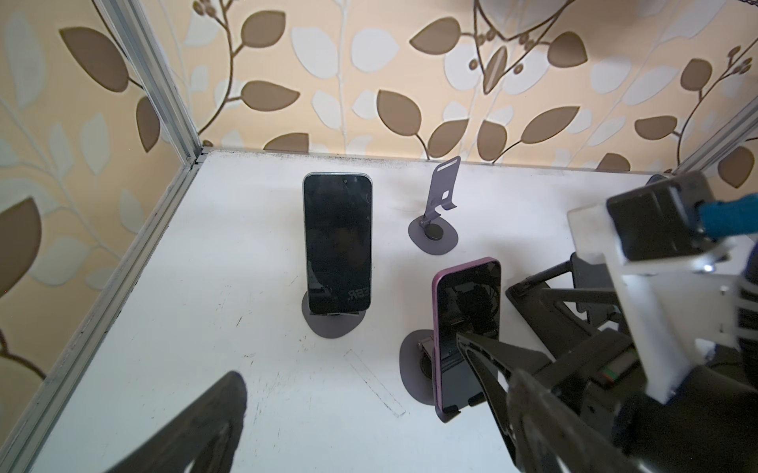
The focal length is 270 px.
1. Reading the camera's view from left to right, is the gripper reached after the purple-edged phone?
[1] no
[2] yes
[1]
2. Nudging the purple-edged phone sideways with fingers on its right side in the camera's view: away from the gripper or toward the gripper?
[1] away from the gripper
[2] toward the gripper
[2]
